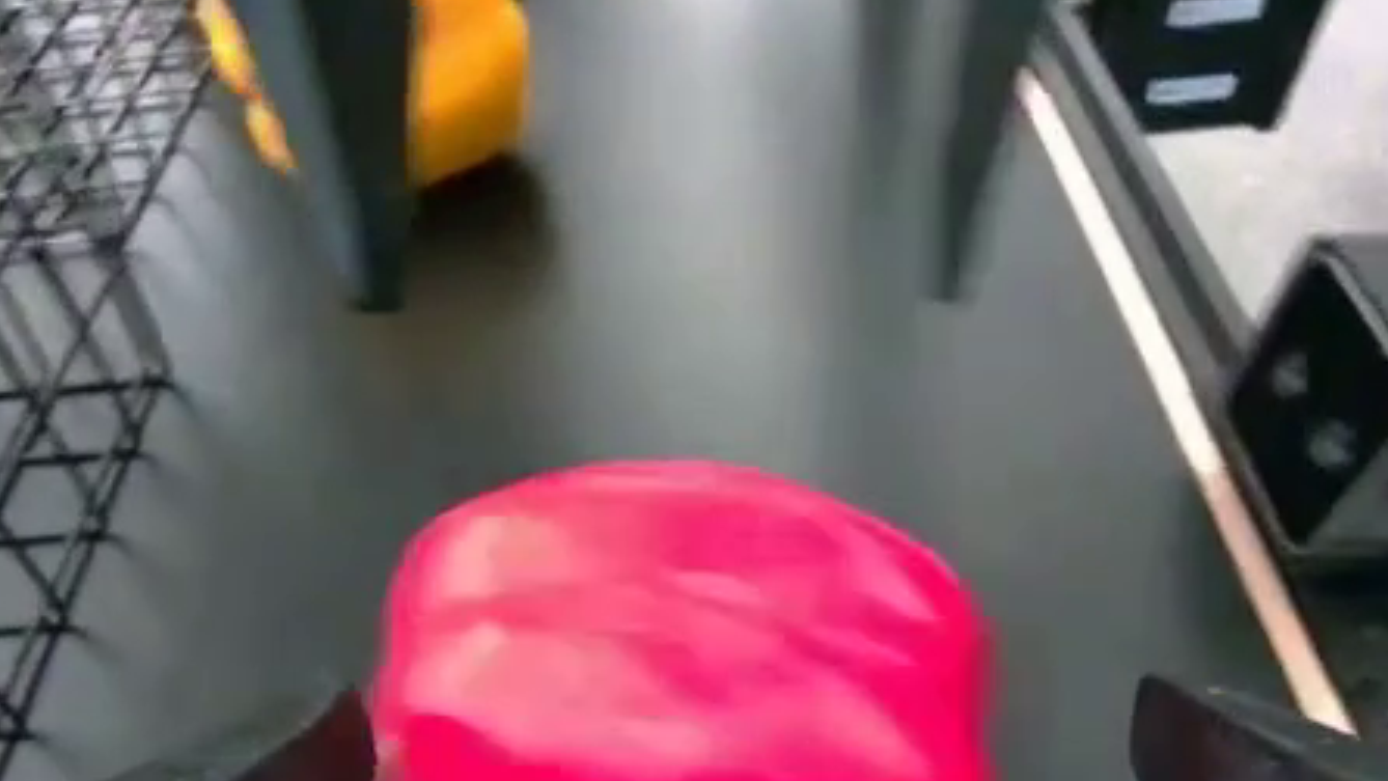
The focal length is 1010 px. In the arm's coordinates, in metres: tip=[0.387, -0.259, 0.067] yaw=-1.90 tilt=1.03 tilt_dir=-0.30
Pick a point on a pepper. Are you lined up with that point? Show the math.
Pepper: pixel (679, 748)
Going straight down, the gripper lands at: (760, 734)
Error right in the image ≈ -0.009 m
Error up in the image ≈ -0.002 m
Image right, in the arm's axes = (cos(yaw), sin(yaw)) = (cos(-1.90), sin(-1.90)) = (-0.323, -0.946)
Image up, in the arm's axes = (-sin(yaw), cos(yaw)) = (0.946, -0.323)
Move = error right * image right + error up * image up = -0.009 * (-0.323, -0.946) + (-0.002) * (0.946, -0.323) = (0.001, 0.009) m
New position = tip + move = (0.387, -0.259) + (0.001, 0.009) = (0.388, -0.250) m
Distance to move = sqrt(0.001^2 + 0.009^2) = 0.009 m
Lined up (within 0.02 m)? 0.009 < 0.02, so yes
